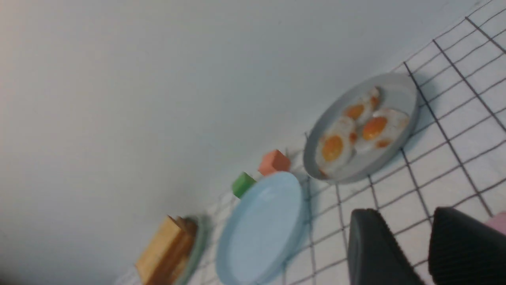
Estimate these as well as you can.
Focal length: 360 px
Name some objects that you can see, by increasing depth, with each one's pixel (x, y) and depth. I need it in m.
- fried egg: [386, 125], 0.460 m
- gray plate: [398, 92], 0.490 m
- fried egg: [334, 149], 0.508 m
- fried egg: [360, 112], 0.517 m
- light blue plate: [265, 227], 0.544 m
- orange block: [274, 161], 0.590 m
- green block: [244, 181], 0.619 m

